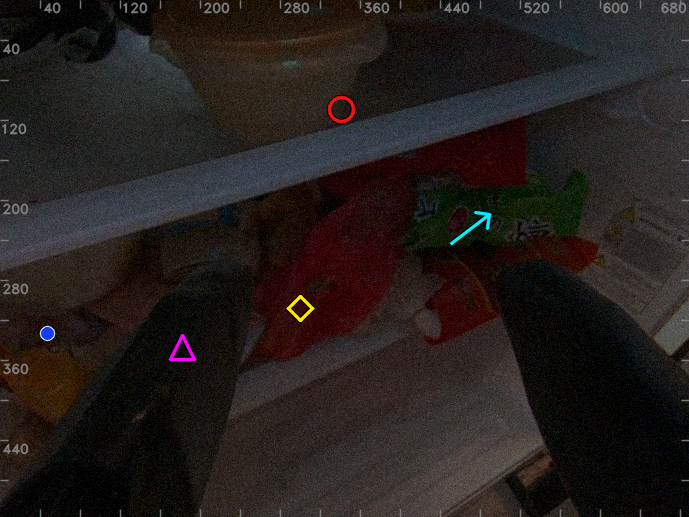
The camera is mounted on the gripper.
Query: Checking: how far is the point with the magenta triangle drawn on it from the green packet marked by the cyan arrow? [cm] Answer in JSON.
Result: {"estimate_cm": 32.6}
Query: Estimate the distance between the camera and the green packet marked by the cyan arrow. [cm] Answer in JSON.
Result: {"estimate_cm": 35.5}
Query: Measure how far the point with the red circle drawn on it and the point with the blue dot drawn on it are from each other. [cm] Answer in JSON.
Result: {"estimate_cm": 23.7}
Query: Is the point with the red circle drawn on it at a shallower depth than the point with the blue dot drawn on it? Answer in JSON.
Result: {"estimate": true}
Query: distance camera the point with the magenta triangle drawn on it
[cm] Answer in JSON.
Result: {"estimate_cm": 6.5}
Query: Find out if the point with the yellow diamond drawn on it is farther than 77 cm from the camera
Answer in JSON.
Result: {"estimate": false}
